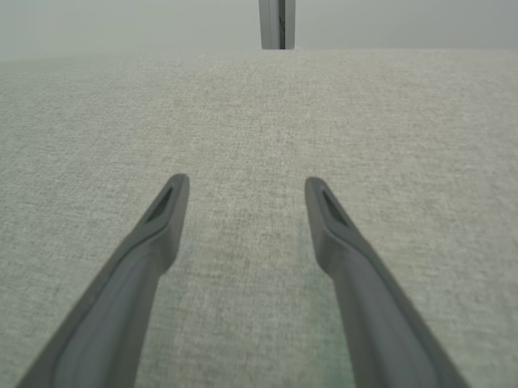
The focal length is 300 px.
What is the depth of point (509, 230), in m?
0.109
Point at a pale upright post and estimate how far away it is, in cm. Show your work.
Location: (275, 2)
Edge pixels: (258, 2), (295, 2)
Size in the image = 295 − 258 = 37 px
Real size ≈ 6.4 cm
Distance from the camera = focal length × real size / size in the image = 300 × 6.4 / 37 = 51.9 cm
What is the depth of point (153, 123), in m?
0.185
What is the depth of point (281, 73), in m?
0.229
